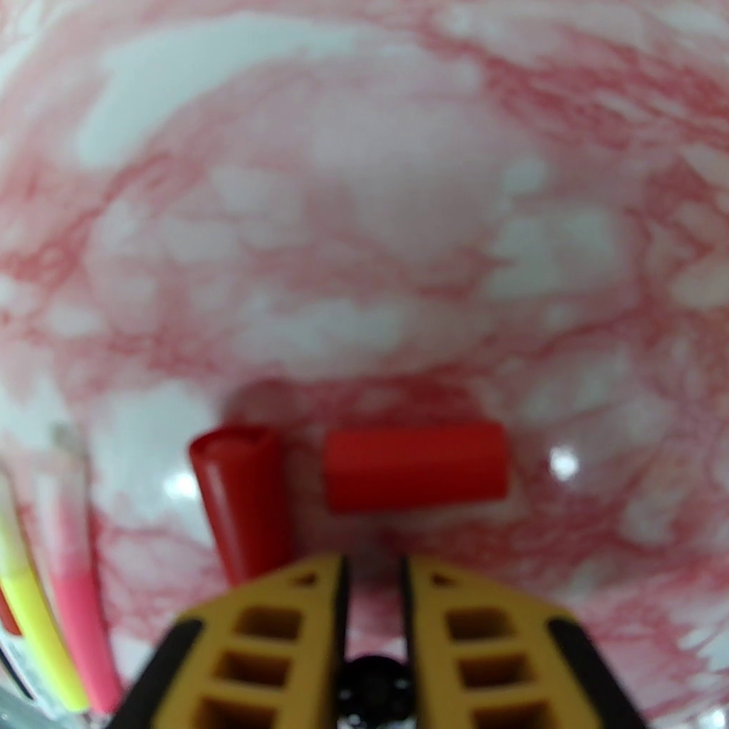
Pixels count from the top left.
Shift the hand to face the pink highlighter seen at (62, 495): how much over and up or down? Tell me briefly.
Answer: 3 in to the left and 0 in up.
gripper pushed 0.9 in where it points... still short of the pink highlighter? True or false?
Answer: false
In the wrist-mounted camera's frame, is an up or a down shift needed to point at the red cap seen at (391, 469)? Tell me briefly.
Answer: In the picture, up.
